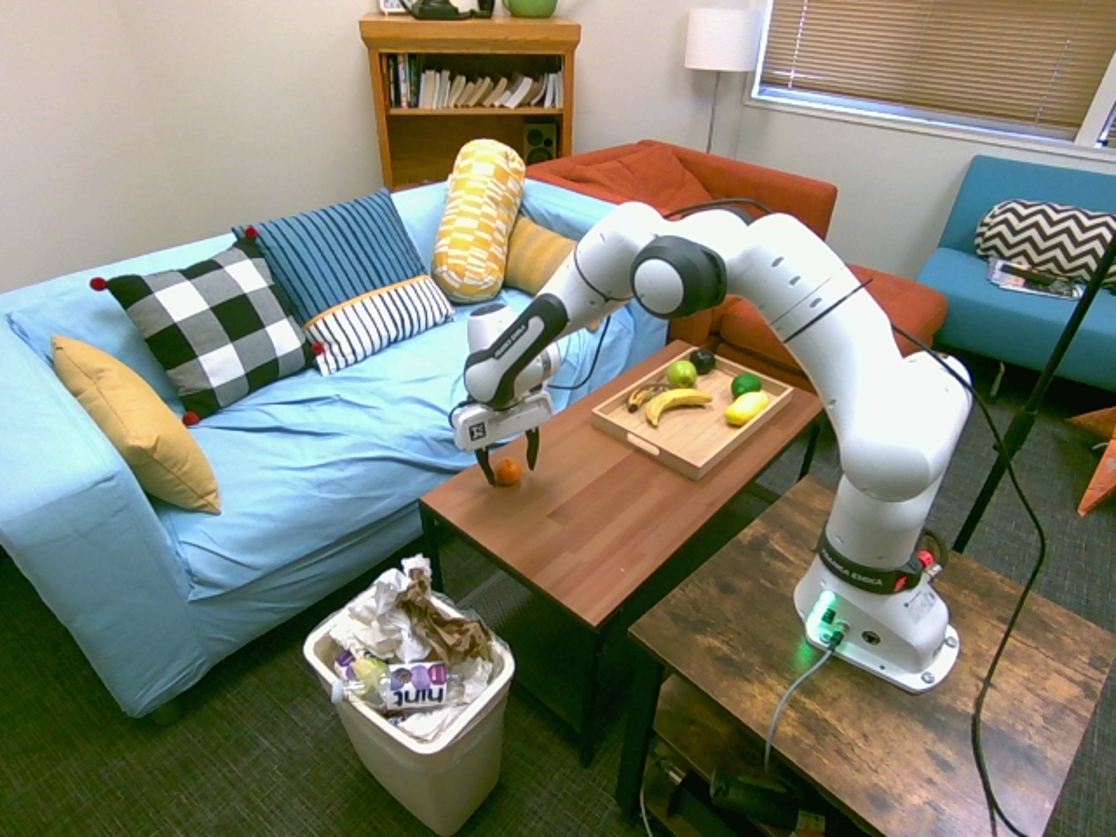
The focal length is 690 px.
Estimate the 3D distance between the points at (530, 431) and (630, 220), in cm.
54.5
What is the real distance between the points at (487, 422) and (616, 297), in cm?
41.2
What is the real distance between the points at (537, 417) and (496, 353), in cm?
28.5
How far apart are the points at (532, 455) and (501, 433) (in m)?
0.099
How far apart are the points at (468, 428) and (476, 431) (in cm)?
2.0
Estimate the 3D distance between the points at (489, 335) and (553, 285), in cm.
22.8
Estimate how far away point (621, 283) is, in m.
0.960
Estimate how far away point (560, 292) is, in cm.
99.8
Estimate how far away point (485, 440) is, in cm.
129.5
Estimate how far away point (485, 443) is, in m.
1.300
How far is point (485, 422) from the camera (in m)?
1.285
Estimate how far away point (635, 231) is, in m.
0.909
